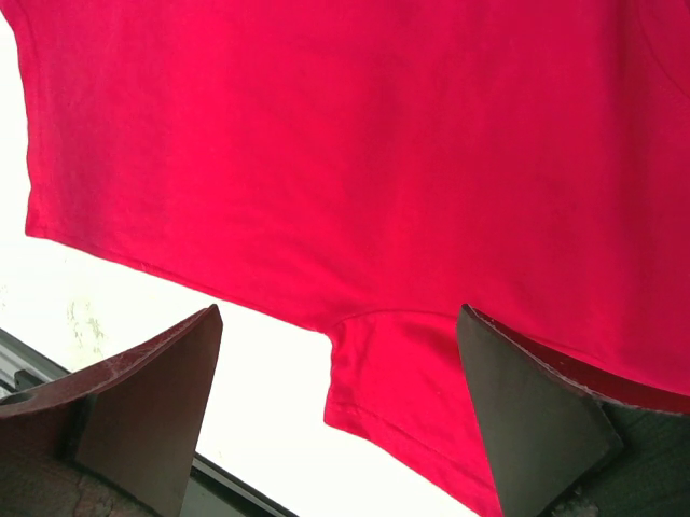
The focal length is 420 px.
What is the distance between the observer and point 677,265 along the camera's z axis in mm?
183

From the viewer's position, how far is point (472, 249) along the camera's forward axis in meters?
0.229

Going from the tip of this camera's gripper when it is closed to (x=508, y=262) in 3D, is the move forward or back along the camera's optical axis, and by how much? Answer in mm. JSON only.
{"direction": "forward", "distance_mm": 72}

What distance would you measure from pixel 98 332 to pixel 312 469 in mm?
281

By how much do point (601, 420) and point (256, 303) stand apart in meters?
0.275

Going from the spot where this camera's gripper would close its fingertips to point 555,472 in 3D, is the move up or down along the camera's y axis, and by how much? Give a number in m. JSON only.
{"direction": "down", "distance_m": 0.021}

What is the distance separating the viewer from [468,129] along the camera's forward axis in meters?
0.217

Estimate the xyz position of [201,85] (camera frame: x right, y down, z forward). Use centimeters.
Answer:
(-10.3, -12.7, 30.5)

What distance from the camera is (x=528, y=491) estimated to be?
3.69 inches

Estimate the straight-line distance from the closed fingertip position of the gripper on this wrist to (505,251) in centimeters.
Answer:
11.6

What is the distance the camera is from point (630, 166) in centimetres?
18.5

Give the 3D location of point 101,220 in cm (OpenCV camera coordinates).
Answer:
(-23.2, -3.8, 40.2)

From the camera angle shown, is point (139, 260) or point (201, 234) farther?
point (139, 260)

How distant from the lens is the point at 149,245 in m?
0.372

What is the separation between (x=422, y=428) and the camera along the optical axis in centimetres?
26.5

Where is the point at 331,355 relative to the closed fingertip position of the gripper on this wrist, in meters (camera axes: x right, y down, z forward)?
(-0.006, 0.046, 0.142)

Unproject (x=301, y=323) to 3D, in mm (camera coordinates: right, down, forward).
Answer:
(-30, 46, 301)

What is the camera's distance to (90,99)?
1.234 feet

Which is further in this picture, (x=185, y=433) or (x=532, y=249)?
(x=532, y=249)

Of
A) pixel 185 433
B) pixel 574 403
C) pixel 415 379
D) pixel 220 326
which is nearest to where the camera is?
pixel 574 403

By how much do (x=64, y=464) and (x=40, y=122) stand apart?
477 mm

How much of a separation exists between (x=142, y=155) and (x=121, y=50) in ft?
0.283

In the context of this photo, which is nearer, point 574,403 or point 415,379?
point 574,403

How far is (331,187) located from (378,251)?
5.1cm

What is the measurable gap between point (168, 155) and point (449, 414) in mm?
283

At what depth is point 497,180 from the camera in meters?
0.215

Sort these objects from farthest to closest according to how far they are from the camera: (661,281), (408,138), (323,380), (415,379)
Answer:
(323,380) > (415,379) > (408,138) > (661,281)
